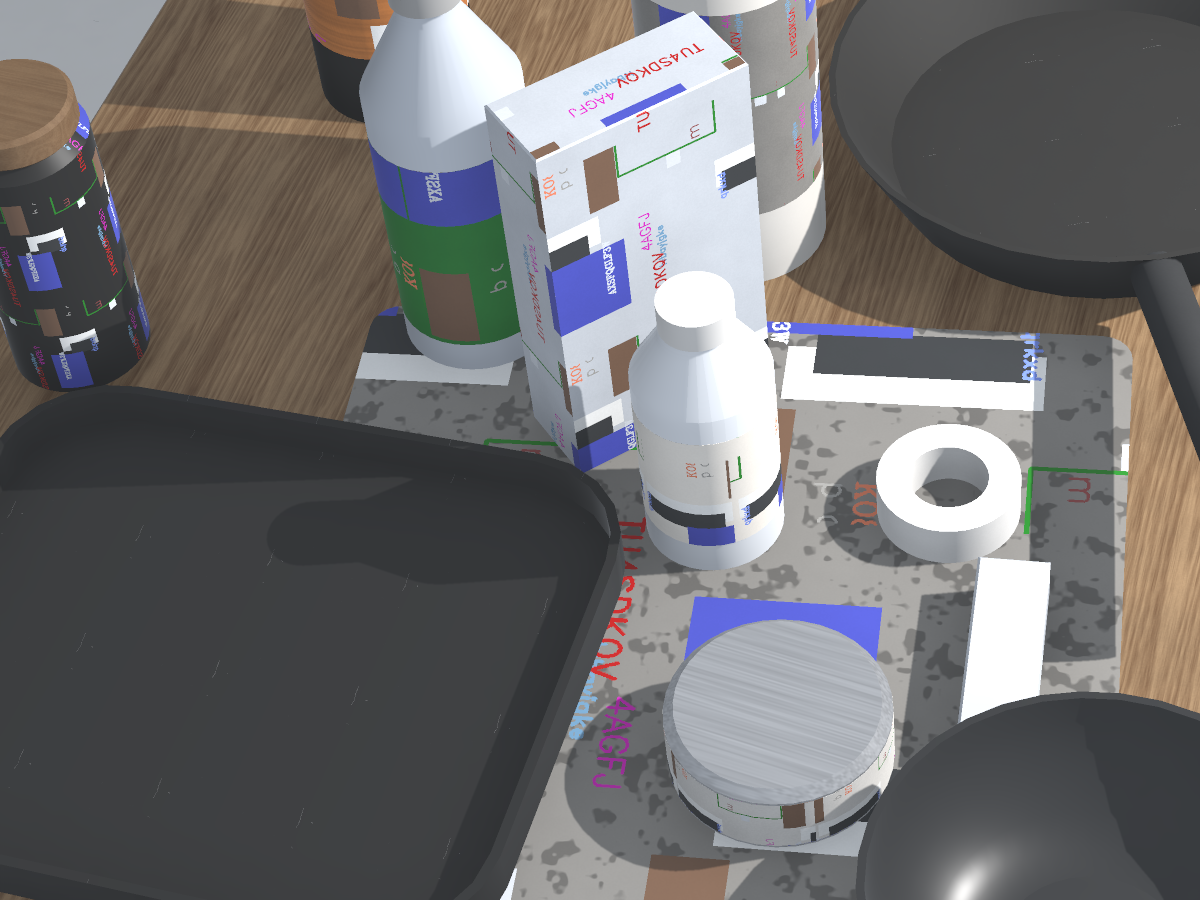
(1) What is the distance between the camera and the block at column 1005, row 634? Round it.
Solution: About 108cm
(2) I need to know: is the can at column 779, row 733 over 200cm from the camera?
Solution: No
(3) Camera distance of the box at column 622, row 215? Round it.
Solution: About 110cm
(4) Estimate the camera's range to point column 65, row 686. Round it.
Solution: About 113cm
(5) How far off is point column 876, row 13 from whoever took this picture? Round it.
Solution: About 130cm
